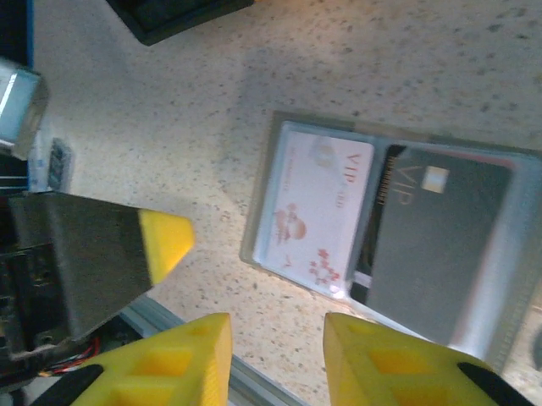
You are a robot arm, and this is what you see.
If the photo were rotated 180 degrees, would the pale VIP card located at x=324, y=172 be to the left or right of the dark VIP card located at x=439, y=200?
right
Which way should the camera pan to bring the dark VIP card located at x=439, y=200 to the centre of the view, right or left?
right
